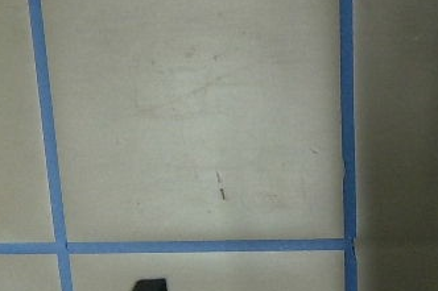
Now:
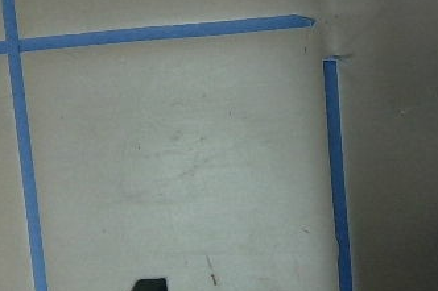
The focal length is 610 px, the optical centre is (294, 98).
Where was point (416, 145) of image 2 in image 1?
[427, 72]
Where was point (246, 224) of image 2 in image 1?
[256, 142]
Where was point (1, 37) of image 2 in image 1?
out of view
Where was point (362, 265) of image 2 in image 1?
[367, 186]
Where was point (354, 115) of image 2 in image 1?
[367, 39]
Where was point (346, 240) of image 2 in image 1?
[353, 162]
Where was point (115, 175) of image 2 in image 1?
[129, 89]
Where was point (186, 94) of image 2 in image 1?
[202, 11]
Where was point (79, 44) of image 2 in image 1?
out of view
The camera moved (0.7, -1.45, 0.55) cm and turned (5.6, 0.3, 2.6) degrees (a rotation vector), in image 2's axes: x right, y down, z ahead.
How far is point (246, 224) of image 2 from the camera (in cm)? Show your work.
In image 1: (256, 142)
Lens distortion: small
With the camera's turn undone = (256, 142) rotated by (-5.6, -0.3, -2.6) degrees = (256, 204)
Shift in y = 204 - 224 = -20 px
Pixels from centre = 204 - 98 = 106 px
Depth = (focal length × move down - pixels from centre × move ahead) / shift = (610 × (-1.45) - 106 × 0.55) / (-20) = (-884.5 - 58.3) / (-20) = -942.8 / (-20) = 47.1 cm
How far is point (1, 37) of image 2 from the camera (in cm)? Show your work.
In image 1: out of view, so can't triangulate
Depth by eye ≈ 47.2 cm
